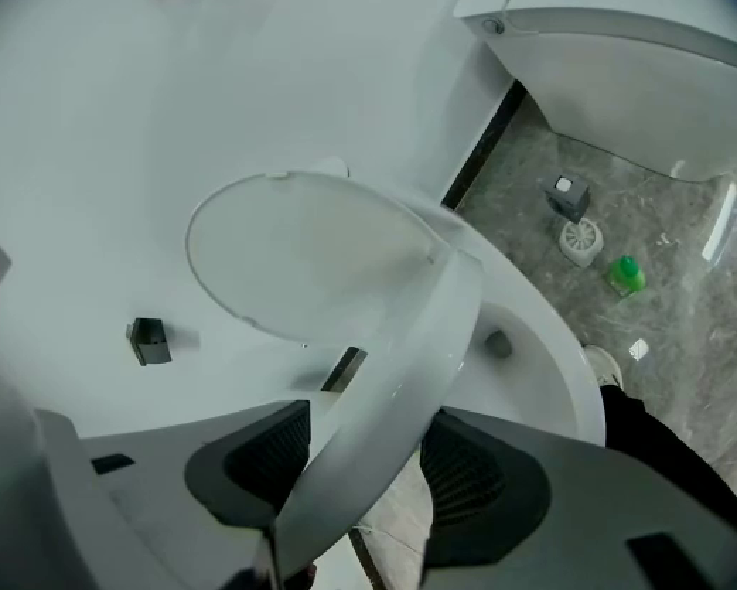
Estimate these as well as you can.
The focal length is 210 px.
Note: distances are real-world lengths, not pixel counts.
Prompt: Now find how far the spot at pixel [228, 385] is from the spot at pixel [442, 140].
Response: Approximately 150.8 cm.

Prompt: how much further is the spot at pixel [228, 385] than the spot at pixel [442, 140] from the cam
Response: Approximately 42.8 cm.

Prompt: Please report the distance between the lens and the spot at pixel [290, 227].
Response: Approximately 30.8 cm.

Prompt: Is the spot at pixel [296, 143] located more distant from the camera compared to the spot at pixel [470, 178]?
Response: No.

Prompt: What's the depth of the spot at pixel [381, 215] in this frame?
Response: Approximately 32.8 cm.

Prompt: Looking at this photo, what's the depth of the spot at pixel [225, 324]?
Response: Approximately 75.0 cm.

